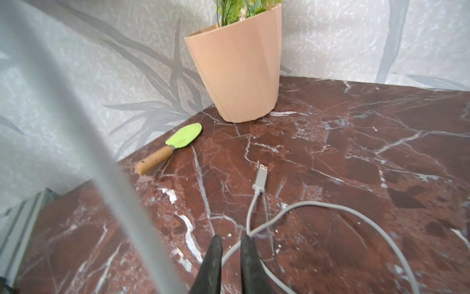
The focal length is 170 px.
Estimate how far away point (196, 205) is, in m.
0.256
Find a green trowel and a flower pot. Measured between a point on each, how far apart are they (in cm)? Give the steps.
Green trowel: at (186, 134), depth ≈ 41.9 cm
Flower pot: at (235, 52), depth ≈ 28.3 cm
Offset in the image plane ≈ 16.8 cm
Depth offset = 41.9 - 28.3 = 13.6 cm
Straight-line distance = √(offset in the image plane² + depth offset²) = √(16.8² + 13.6²) = 21.6 cm
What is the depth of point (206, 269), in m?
0.068
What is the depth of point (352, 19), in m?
0.375
